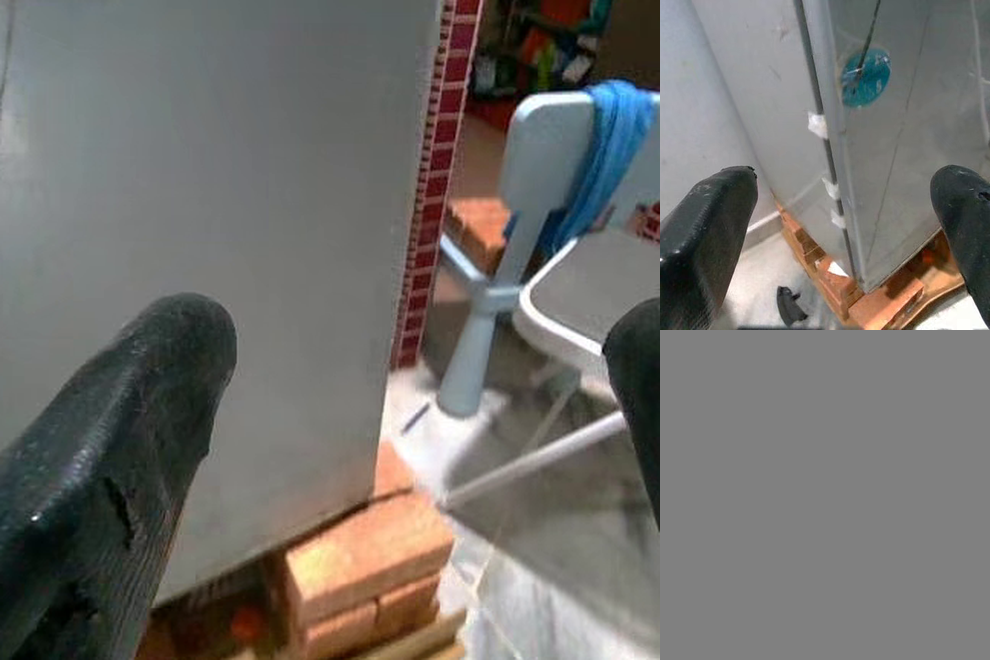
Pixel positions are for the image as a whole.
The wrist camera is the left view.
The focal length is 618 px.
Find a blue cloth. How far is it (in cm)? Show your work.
Location: (610, 148)
Opposite edges: (578, 236), (626, 81)
Size in the image = √((626 − 578)² + (236 − 81)²) = 162 px
True size ≈ 23.3 cm
Distance from the camera = focal length × true size / size in the image = 618 × 23.3 / 162 = 88.9 cm
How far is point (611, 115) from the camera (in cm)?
85.4
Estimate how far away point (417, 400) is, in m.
1.202
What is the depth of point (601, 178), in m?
0.901
